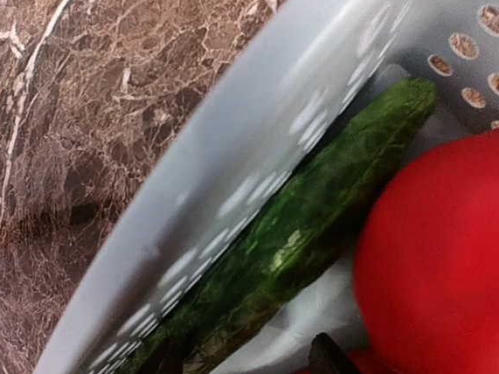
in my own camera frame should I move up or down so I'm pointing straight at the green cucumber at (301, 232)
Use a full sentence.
Seen from the hand camera, aiming at the green cucumber at (301, 232) calls for a shift up.
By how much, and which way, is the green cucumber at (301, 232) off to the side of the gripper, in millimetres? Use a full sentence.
I need to move sideways to line up with the green cucumber at (301, 232), and the move is 14 millimetres to the right.
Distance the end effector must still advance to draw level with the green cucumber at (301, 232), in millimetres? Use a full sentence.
Looking down the gripper's axis, the fingertips are behind the green cucumber at (301, 232) by 6 millimetres.
